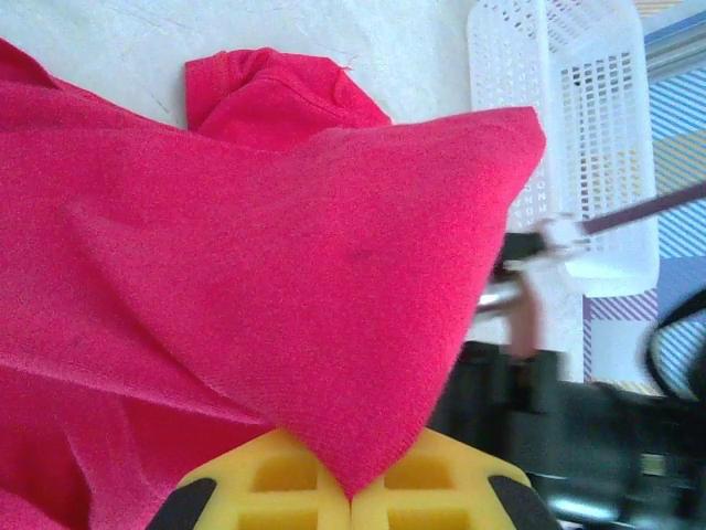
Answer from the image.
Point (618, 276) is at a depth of 49.2 centimeters.
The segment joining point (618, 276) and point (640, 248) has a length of 6.1 centimeters.
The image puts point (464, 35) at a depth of 47.7 centimeters.
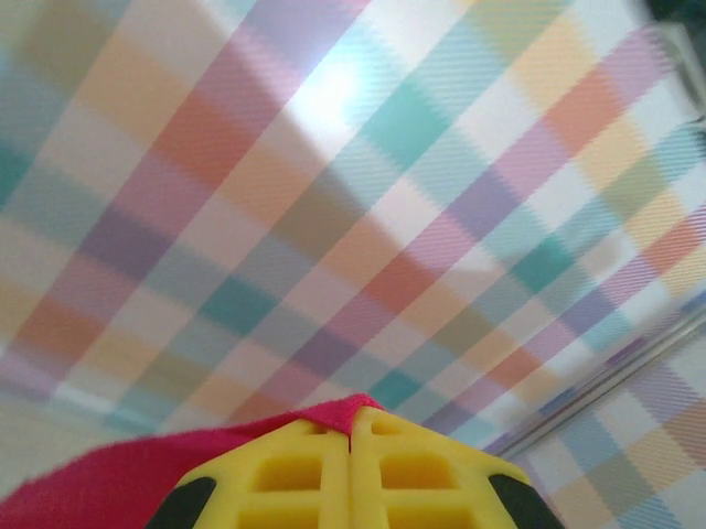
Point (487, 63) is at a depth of 51.3 centimeters.
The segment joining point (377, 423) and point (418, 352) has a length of 70.9 centimeters.
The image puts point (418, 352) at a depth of 76.9 centimeters.
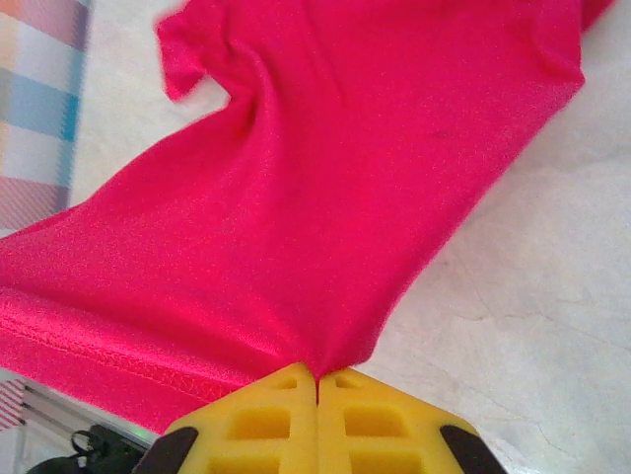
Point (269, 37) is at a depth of 42.8 centimeters.
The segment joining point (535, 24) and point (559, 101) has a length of 6.5 centimeters.
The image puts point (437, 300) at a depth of 34.8 centimeters.
